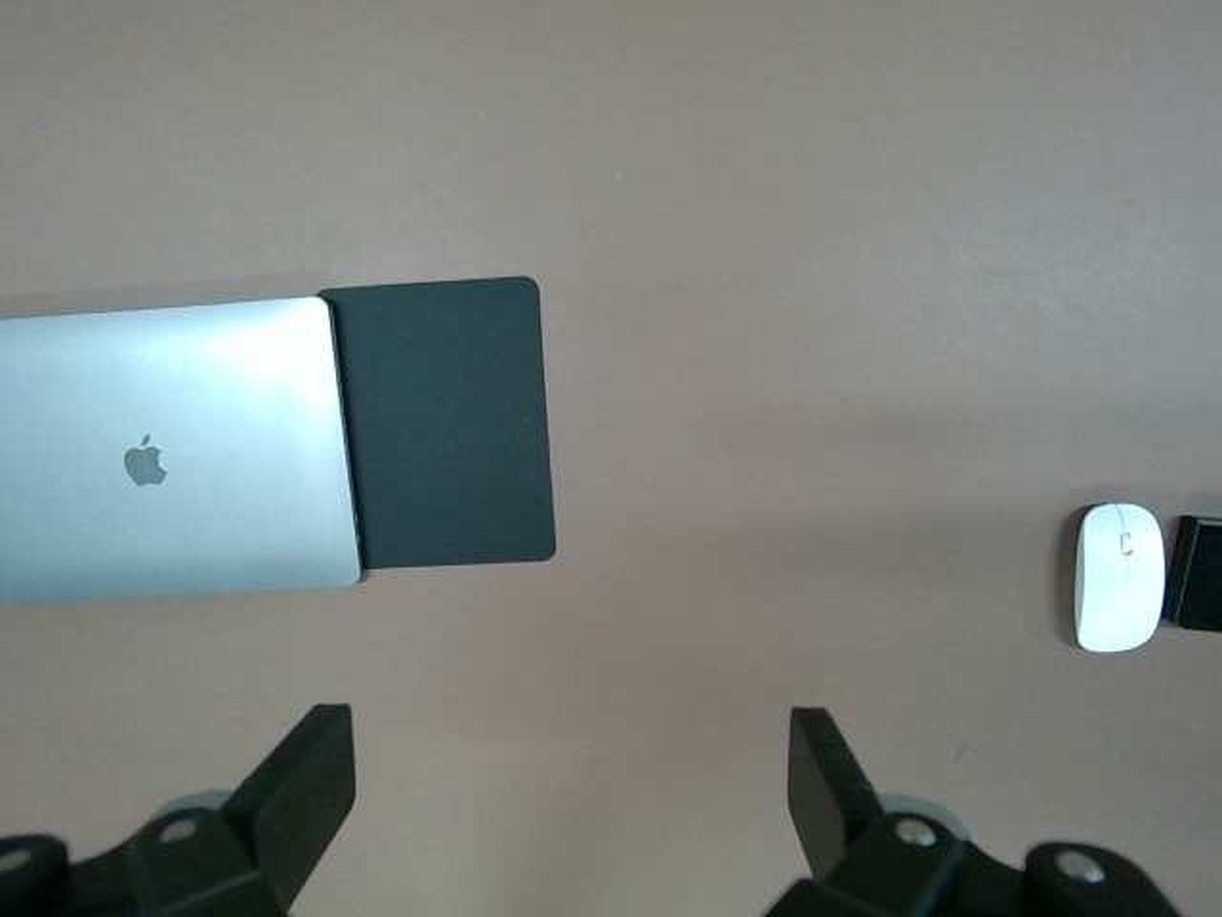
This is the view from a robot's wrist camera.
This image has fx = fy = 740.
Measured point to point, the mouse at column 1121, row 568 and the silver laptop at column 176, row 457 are 69 centimetres apart.
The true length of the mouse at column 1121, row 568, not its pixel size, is 11 centimetres.
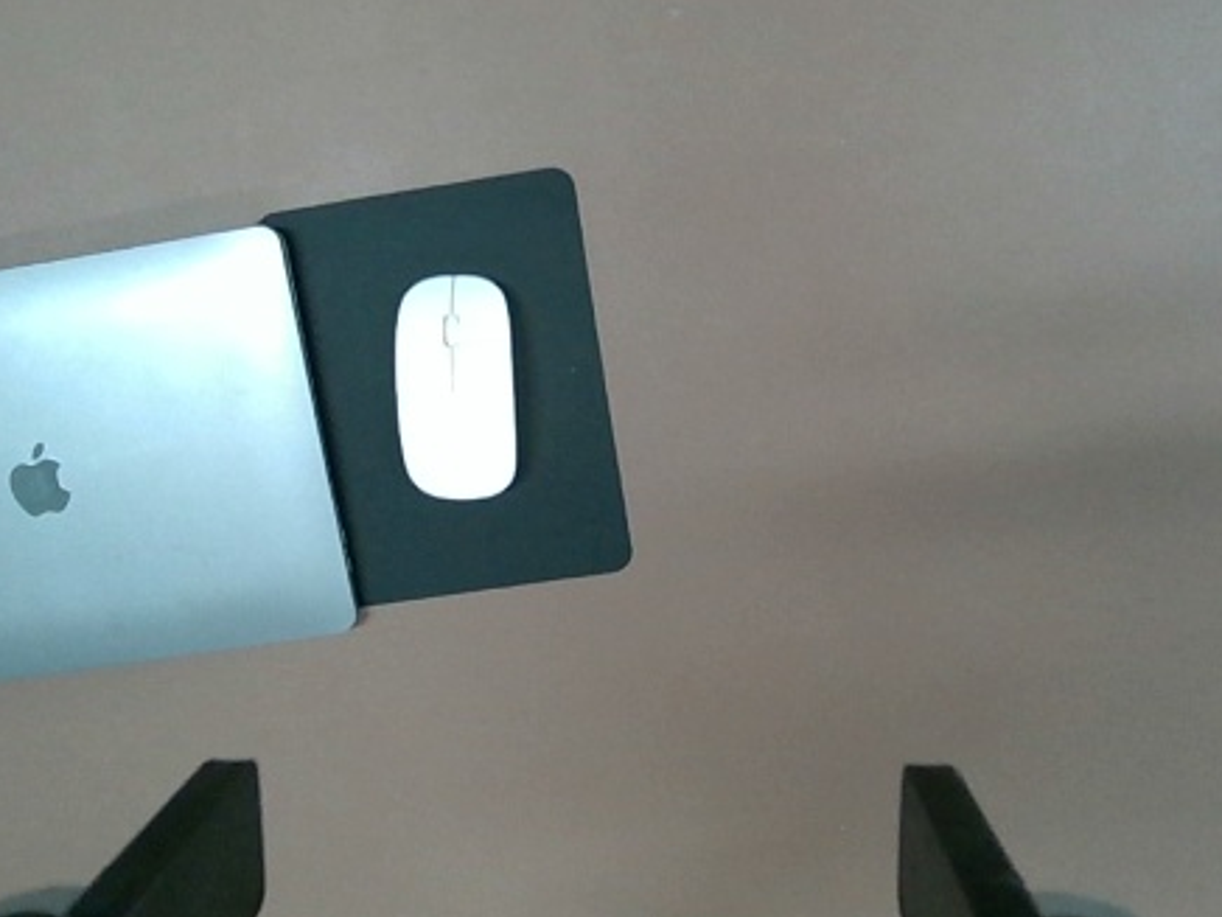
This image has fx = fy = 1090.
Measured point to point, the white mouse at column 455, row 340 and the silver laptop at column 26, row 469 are 23 centimetres apart.
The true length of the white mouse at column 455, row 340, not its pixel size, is 11 centimetres.
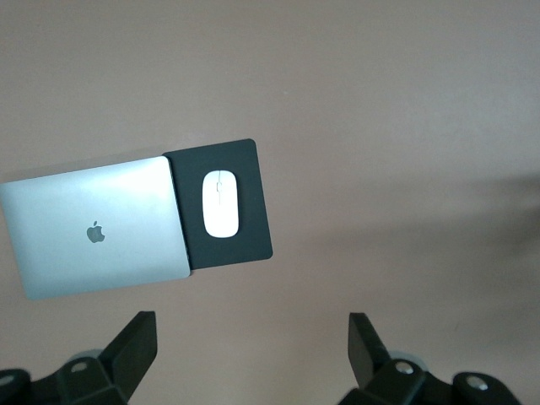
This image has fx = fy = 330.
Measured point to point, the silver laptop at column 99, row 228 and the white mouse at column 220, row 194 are 22 centimetres apart.
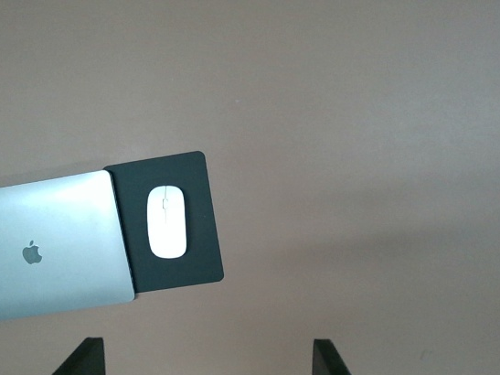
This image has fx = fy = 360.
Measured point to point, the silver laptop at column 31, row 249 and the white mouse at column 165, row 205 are 23 centimetres apart.
